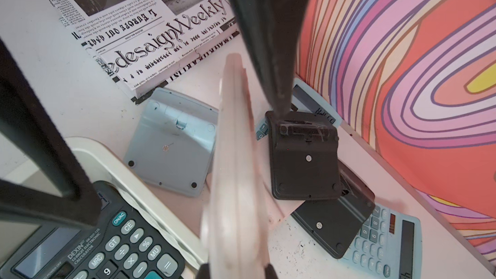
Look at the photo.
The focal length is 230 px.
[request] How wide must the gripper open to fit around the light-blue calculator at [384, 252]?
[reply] 11.0 centimeters
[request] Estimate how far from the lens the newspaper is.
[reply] 35.5 centimeters
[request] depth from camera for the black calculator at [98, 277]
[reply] 24.4 centimeters
